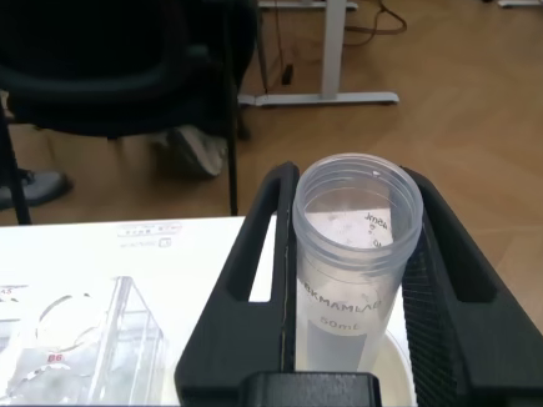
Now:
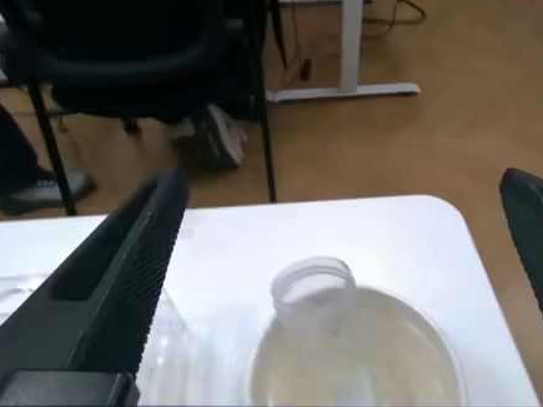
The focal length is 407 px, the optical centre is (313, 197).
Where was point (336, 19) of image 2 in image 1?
[319, 26]
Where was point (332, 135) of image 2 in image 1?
[312, 141]
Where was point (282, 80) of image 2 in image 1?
[264, 85]
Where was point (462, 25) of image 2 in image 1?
[442, 37]
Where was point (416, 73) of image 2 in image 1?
[395, 82]
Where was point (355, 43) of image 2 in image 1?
[336, 51]
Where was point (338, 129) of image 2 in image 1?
[318, 135]
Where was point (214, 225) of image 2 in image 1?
[190, 235]
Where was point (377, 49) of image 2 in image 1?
[358, 57]
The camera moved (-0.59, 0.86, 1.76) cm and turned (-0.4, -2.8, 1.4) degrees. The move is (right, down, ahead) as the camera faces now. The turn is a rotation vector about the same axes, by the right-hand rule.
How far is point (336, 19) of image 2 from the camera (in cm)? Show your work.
Same point in image 1: (319, 26)
Lens distortion: small
With the camera's turn undone = (319, 26) rotated by (0.4, 2.8, -1.4) degrees = (335, 22)
Shift in y = 22 - 19 = 3 px, too small to triangulate
Depth ≈ 213.4 cm
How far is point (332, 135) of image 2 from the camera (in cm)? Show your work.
Same point in image 1: (312, 141)
Lens distortion: small
With the camera's turn undone = (312, 141) rotated by (0.4, 2.8, -1.4) degrees = (331, 138)
Shift in y = 138 - 135 = 3 px, too small to triangulate
Depth ≈ 148.5 cm
